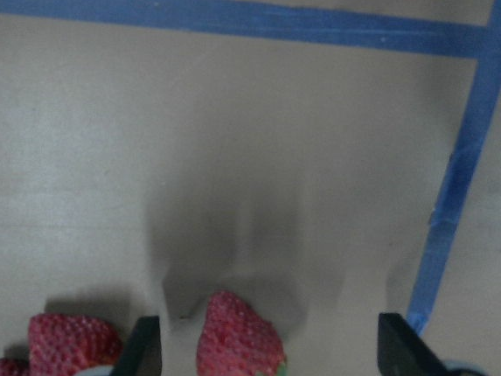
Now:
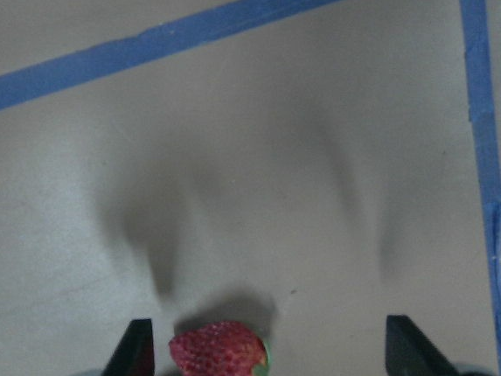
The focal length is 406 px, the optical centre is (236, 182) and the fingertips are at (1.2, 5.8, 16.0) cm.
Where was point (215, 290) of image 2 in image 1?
[103, 284]
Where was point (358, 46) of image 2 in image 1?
[345, 100]
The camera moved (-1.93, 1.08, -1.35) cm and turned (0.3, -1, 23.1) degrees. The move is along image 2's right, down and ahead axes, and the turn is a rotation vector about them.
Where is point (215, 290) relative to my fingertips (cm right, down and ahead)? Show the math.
Match in image 1: (103, 284)
Lens distortion: small
With the camera's turn undone = (103, 284) rotated by (-0.3, 1, -23.1) degrees = (161, 328)
Disparity in x = 161 − 215 = -54 px
Pixels from centre = 161 − 236 = -75 px
Depth = (focal length × move right − pixels from centre × move ahead) / disparity = (406 × (-1.93) − (-75) × (-1.35)) / (-54) = (-783.58 − 101.25) / (-54) = -884.83 / (-54) = 16.4 cm
Right of the camera = (x − centre x) × depth / focal length = (215 − 236) × 16.4 / 406 = -0.8 cm
Down from the camera = (y − centre y) × depth / focal length = (290 − 182) × 16.4 / 406 = 4.4 cm
Offset = (right, down, depth) − fingertips = (-0.8, 4.4, 16.4) − (1.2, 5.8, 16.0) = (-2.0, -1.4, 0.4) cm
Would the fingertips close on that exact spot? maybe
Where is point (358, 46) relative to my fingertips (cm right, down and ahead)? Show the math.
Match in image 1: (345, 100)
Lens distortion: small
With the camera's turn undone = (345, 100) rotated by (-0.3, 1, -23.1) degrees = (312, 64)
Disparity in x = 312 − 358 = -46 px
Pixels from centre = 312 − 236 = 76 px
Depth = (focal length × move right − pixels from centre × move ahead) / disparity = (406 × (-1.93) − 76 × (-1.35)) / (-46) = (-783.58 − (-102.6)) / (-46) = -680.98 / (-46) = 14.8 cm
Right of the camera = (x − centre x) × depth / focal length = (358 − 236) × 14.8 / 406 = 4.4 cm
Down from the camera = (y − centre y) × depth / focal length = (46 − 182) × 14.8 / 406 = -5.0 cm
Offset = (right, down, depth) − fingertips = (4.4, -5.0, 14.8) − (1.2, 5.8, 16.0) = (3.2, -10.8, -1.2) cm
Would the fingertips close on that exact spot? no
